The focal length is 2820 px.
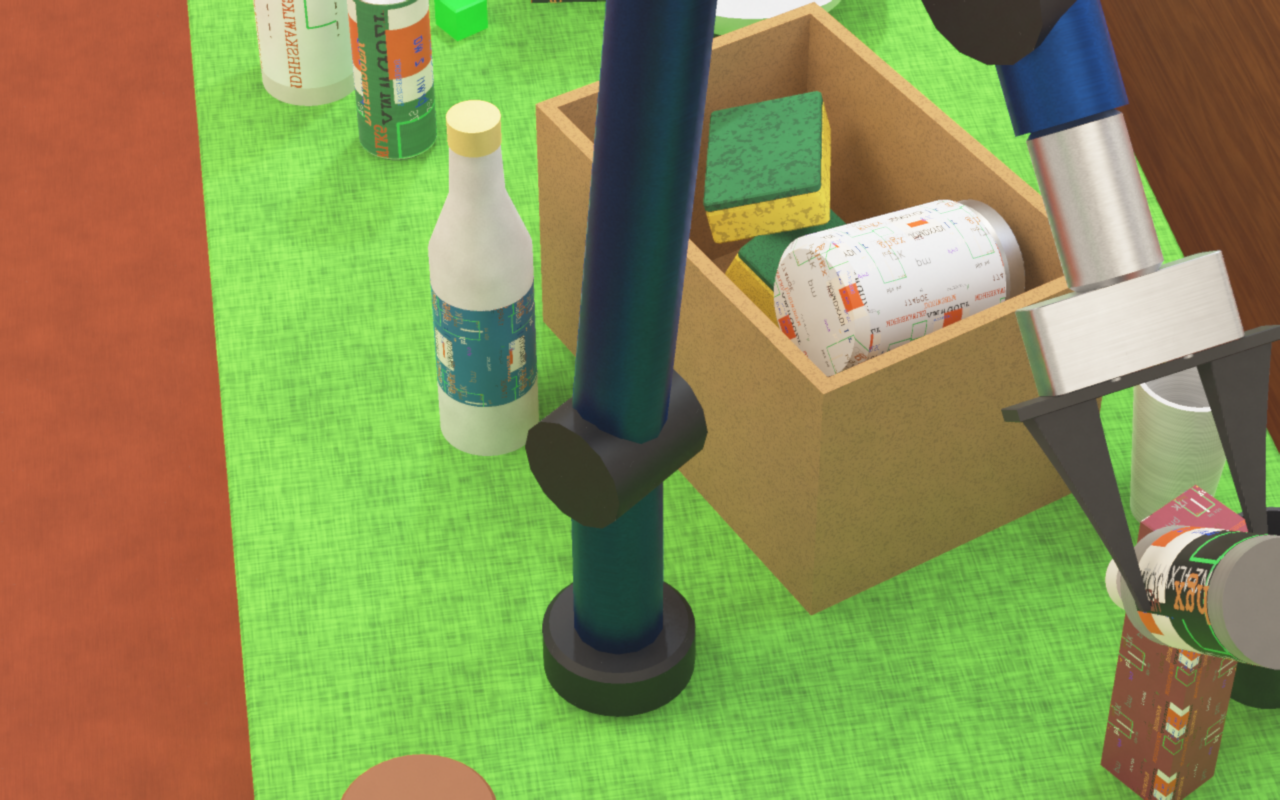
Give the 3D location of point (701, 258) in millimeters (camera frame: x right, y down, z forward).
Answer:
(34, -78, 1565)

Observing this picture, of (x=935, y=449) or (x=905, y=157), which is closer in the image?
(x=935, y=449)

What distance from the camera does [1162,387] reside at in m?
1.629

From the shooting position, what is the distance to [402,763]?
1.350 metres

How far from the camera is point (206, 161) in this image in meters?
1.907

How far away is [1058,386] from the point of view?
1.185m

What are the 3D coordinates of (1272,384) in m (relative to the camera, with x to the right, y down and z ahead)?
(0.506, -0.012, 2.257)

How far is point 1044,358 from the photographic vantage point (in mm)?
1186

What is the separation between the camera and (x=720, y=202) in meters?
1.640

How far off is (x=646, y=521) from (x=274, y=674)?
0.803 ft

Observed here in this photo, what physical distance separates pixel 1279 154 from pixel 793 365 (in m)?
0.815

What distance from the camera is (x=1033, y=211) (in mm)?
1600

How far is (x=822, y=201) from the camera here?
163.6 cm

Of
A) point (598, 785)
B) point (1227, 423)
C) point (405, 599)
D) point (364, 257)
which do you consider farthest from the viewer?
point (364, 257)

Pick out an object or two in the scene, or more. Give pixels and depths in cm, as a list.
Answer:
- jar [894,280]: 155.0 cm
- sponge [768,168]: 165.5 cm

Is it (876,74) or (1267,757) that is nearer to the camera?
(1267,757)

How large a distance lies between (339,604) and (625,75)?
0.468 meters

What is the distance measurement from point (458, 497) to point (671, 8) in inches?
20.36
